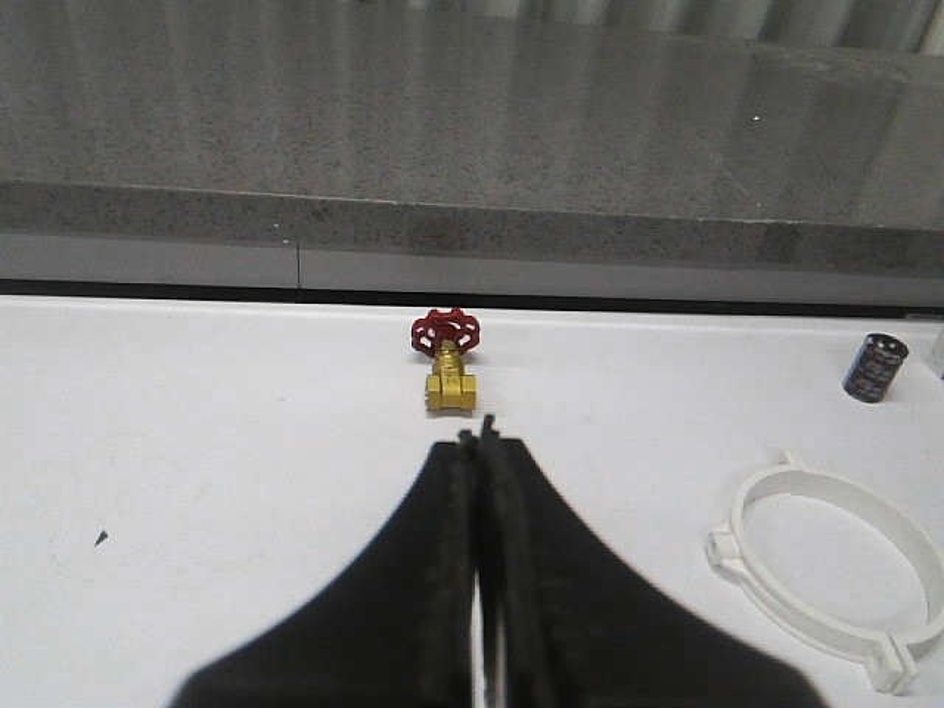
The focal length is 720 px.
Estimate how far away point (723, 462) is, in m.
0.492
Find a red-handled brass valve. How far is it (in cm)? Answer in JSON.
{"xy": [444, 335], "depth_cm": 53.1}
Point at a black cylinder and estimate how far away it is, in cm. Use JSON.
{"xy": [882, 353], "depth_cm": 53.0}
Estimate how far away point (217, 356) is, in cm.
53.0
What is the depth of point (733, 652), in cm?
6.3
